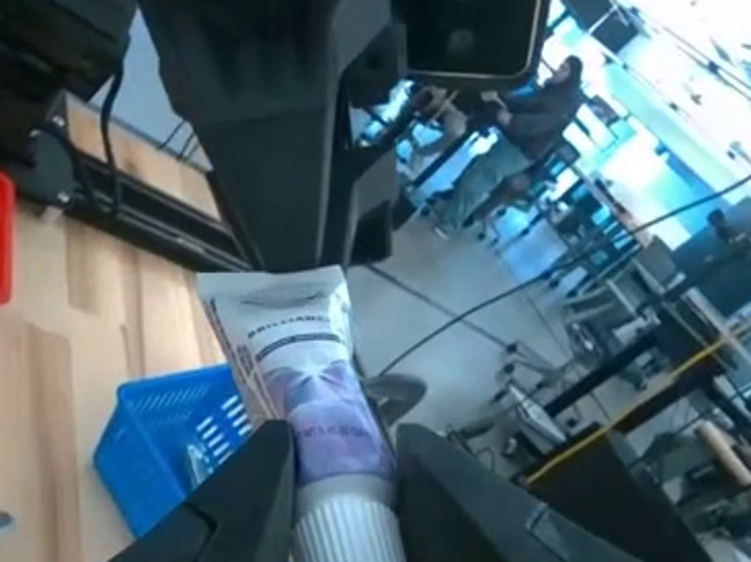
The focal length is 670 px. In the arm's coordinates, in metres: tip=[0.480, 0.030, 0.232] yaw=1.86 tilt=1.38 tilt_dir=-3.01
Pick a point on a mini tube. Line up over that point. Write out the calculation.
Mini tube: at (282, 312)
Where the gripper would land: (358, 444)
Error right in the picture ~ -0.014 m
Error up in the picture ~ 0.029 m
Picture right, in the arm's axes = (cos(yaw), sin(yaw)) = (cos(1.86), sin(1.86)) = (-0.285, 0.958)
Picture up, in the arm's axes = (-sin(yaw), cos(yaw)) = (-0.958, -0.285)
Move = error right * picture right + error up * picture up = -0.014 * (-0.285, 0.958) + 0.029 * (-0.958, -0.285) = (-0.024, -0.022) m
New position = tip + move = (0.480, 0.030) + (-0.024, -0.022) = (0.456, 0.008) m
Distance to move = sqrt((-0.024)**2 + (-0.022)**2) = 0.033 m
Lined up to begin with (within 0.02 m)? 0.033 >= 0.02, so no
